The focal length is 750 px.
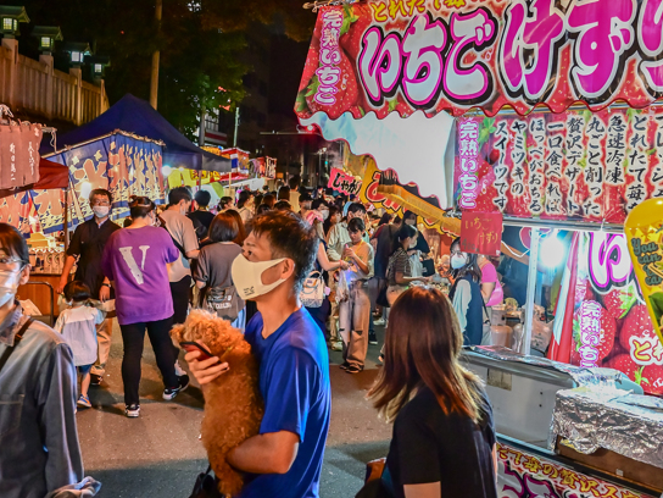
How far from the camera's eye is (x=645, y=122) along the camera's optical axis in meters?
4.95

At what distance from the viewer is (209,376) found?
252 centimetres

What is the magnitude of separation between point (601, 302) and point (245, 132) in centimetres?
6035

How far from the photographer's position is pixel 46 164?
37.6ft

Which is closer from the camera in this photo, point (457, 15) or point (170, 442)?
point (457, 15)

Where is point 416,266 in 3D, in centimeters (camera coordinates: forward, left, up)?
(973, -111, -23)

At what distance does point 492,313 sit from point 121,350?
6.05 m

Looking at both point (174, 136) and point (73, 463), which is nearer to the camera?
point (73, 463)

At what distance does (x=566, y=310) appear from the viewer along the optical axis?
6295 millimetres

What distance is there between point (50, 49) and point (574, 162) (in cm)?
1288

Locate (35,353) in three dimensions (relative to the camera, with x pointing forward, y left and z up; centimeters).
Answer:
(270, 99, -36)

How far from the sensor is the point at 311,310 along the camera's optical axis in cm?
872

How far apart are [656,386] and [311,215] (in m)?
7.05

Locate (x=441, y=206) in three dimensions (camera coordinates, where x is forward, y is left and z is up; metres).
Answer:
(6.37, -0.95, 0.36)

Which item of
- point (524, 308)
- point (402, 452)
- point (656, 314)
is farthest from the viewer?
point (524, 308)

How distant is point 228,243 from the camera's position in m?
7.39

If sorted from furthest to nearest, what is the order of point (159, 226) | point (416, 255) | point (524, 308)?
point (416, 255), point (159, 226), point (524, 308)

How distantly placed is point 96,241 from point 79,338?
1105mm

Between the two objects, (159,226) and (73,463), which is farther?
(159,226)

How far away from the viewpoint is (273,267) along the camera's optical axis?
2.75 m

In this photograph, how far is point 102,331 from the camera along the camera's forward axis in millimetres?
8428

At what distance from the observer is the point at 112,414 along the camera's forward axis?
7433 millimetres

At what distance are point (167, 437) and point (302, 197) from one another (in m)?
15.7
